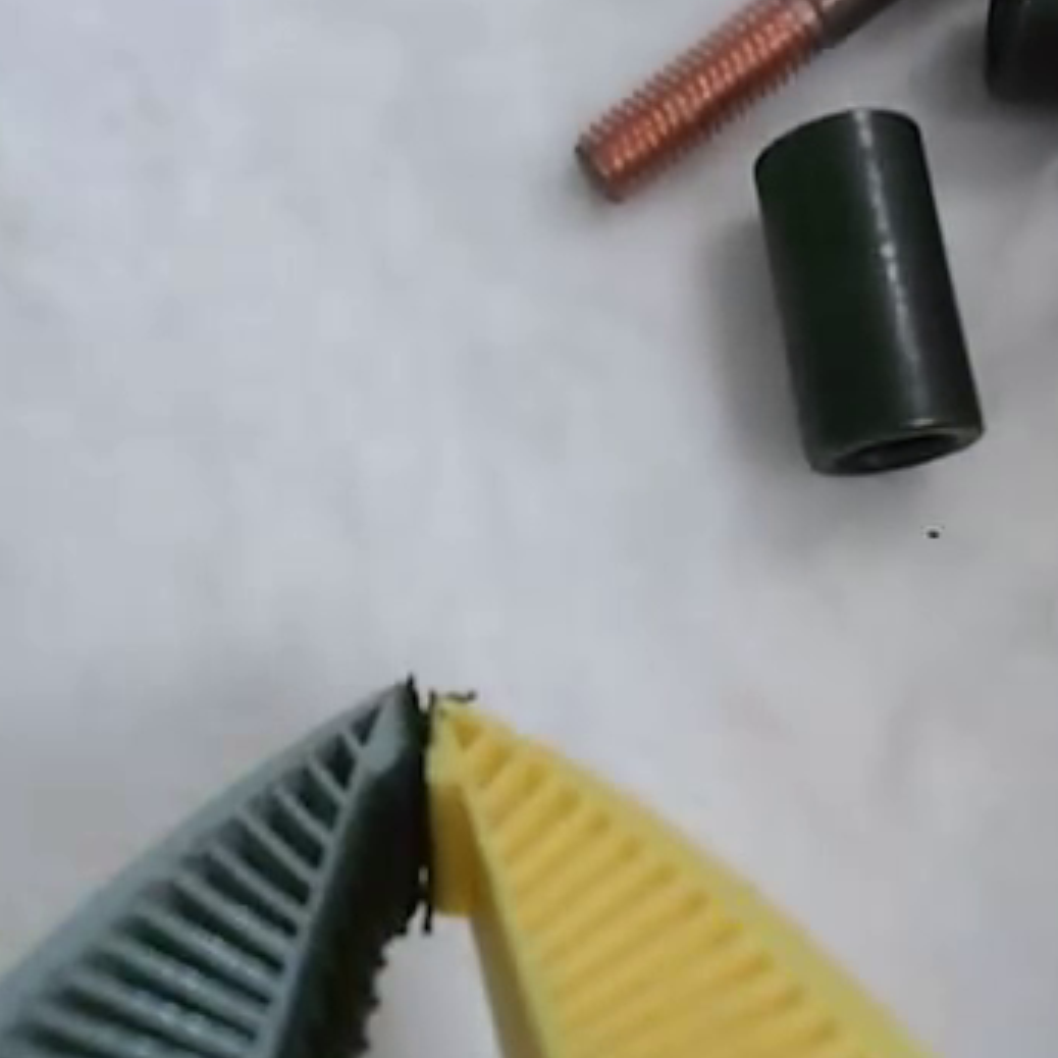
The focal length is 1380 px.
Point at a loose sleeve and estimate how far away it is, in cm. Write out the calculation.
Pixel: (869, 292)
Endpoints: (825, 118), (899, 465)
Size in pixels = sqrt((899 - 825)^2 + (465 - 118)^2) = 355 px
Physical size ≈ 3.7 cm
Depth = focal length * physical size / size in pixels = 1380 * 3.7 / 355 = 14.4 cm
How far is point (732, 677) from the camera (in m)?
0.148
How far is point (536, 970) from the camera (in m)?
0.095
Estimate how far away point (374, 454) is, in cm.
16.1
